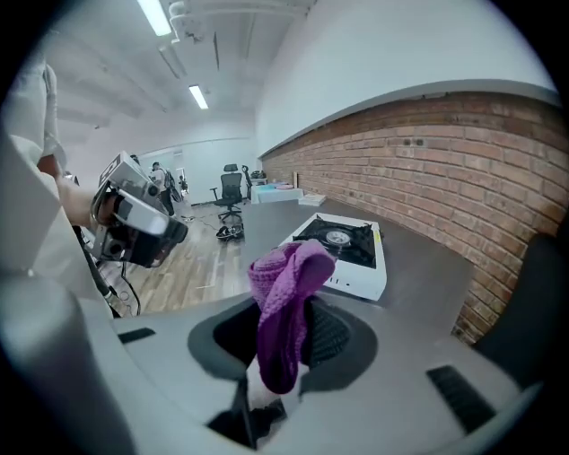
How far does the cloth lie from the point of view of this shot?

0.07 m

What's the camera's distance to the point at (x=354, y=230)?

0.40 m

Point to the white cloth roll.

no white cloth roll in this image

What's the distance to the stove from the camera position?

0.37 m

